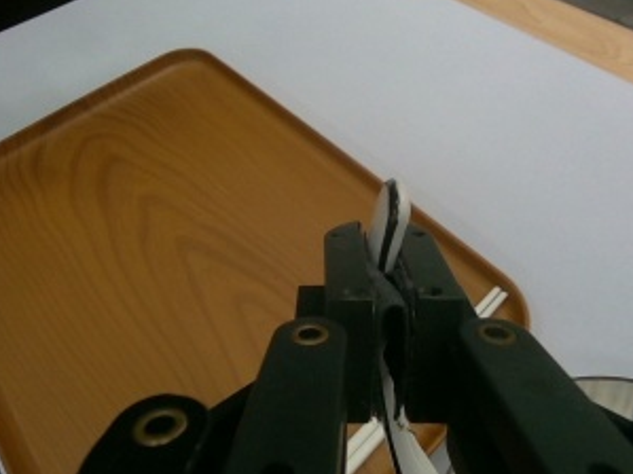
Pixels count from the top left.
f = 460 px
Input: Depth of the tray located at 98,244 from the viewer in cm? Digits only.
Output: 32.0
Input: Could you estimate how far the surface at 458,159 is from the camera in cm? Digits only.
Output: 33.5
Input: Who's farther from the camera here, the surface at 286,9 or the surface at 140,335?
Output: surface at 286,9
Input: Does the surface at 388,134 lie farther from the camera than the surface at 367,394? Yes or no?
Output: Yes
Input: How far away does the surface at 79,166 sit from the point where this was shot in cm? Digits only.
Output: 36.3
